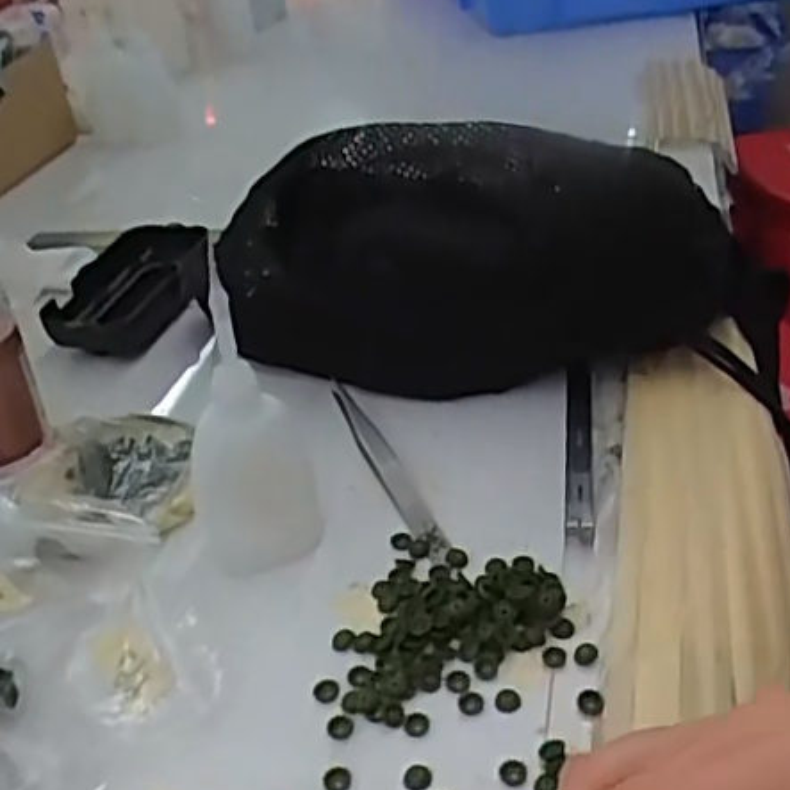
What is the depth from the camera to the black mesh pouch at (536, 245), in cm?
47.6
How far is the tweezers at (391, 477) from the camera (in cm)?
43.4
